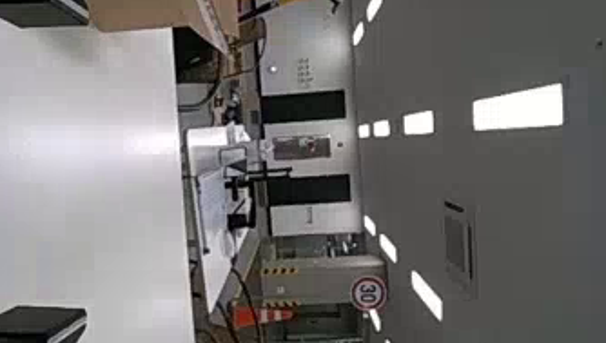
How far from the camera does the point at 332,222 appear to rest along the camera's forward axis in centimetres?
976.6

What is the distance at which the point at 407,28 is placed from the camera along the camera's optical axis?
5.713 metres

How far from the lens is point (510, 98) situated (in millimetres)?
3183

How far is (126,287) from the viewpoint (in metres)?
0.467

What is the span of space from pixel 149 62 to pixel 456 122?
419.7cm

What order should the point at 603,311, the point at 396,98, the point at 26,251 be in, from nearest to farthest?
1. the point at 26,251
2. the point at 603,311
3. the point at 396,98

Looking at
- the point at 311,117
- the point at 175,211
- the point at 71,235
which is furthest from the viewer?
the point at 311,117

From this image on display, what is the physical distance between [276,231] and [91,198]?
31.117 feet

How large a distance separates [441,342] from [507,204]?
2620mm

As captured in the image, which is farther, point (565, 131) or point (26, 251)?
point (565, 131)

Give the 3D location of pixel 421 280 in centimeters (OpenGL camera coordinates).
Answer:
(174.0, -161.0, -593.3)

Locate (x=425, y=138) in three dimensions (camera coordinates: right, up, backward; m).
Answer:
(1.606, 0.434, -5.307)

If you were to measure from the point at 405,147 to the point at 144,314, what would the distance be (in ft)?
19.840

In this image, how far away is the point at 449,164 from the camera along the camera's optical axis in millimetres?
4590

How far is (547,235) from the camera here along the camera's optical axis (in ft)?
9.463

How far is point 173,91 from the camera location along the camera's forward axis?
0.696 metres

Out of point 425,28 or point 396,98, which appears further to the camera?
point 396,98

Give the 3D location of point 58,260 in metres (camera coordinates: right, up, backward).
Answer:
(-0.224, -0.082, -0.344)

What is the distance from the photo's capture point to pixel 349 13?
9603 mm

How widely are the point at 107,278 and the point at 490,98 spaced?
3641mm

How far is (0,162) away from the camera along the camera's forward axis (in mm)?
286

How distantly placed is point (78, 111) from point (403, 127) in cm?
612.8

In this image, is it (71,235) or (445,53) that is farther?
(445,53)
